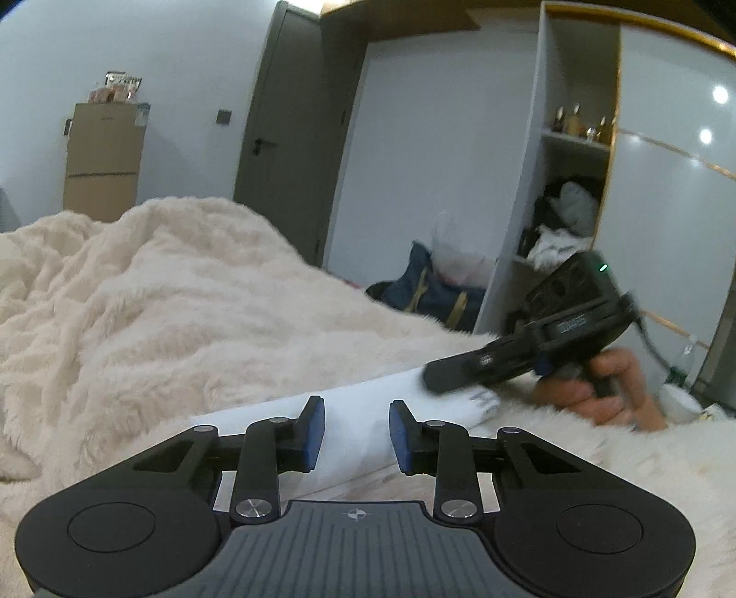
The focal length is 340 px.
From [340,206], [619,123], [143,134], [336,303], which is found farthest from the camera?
[340,206]

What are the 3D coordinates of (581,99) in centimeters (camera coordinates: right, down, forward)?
(112.6, -114.5, 115.7)

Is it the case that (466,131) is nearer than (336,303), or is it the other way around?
(336,303)

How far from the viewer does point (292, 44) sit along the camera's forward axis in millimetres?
1732

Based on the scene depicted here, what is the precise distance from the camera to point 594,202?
1.10 metres

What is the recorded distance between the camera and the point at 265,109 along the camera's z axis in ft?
6.21

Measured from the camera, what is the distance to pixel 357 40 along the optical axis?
1.98m

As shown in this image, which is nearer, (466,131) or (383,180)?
(466,131)

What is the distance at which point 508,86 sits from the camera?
1462mm

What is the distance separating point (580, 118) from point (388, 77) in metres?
1.53

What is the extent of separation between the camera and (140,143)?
1.22m

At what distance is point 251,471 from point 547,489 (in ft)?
0.23

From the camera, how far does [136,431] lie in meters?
0.16

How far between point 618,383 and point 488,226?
174.1 centimetres

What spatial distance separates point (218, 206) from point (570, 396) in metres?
0.94

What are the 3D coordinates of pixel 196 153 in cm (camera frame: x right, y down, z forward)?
(-97.8, -108.3, 177.2)

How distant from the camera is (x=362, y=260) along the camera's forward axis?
249.8 cm

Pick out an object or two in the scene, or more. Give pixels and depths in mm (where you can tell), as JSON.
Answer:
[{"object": "thin white plastic shopping bag", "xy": [358, 414]}, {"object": "fluffy cream blanket", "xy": [183, 294], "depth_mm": 268}]
